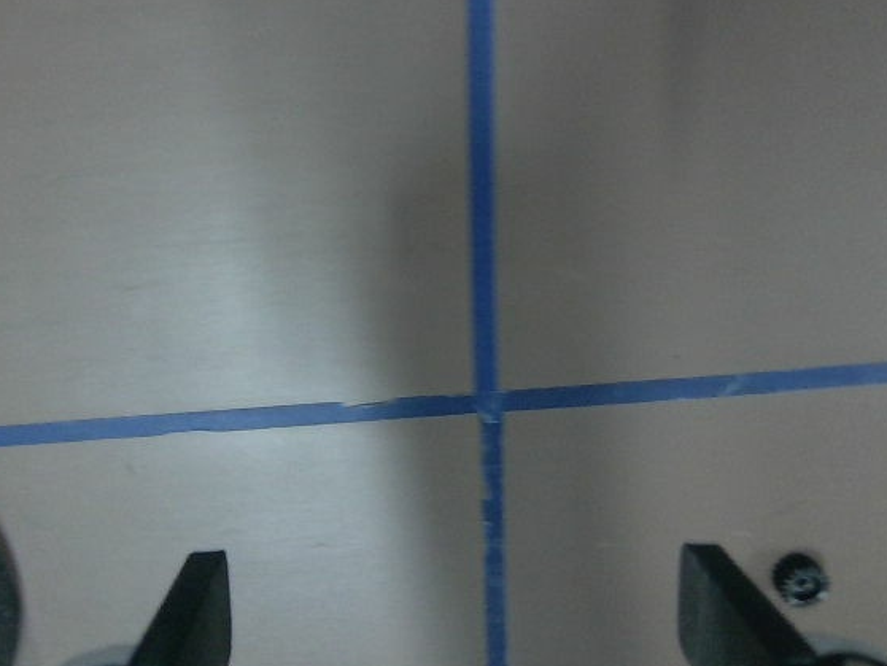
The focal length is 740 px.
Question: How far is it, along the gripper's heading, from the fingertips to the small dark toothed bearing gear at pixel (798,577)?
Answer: The small dark toothed bearing gear at pixel (798,577) is 16 cm ahead.

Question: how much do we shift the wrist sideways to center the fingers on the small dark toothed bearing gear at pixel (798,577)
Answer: From here, 17 cm to the right.

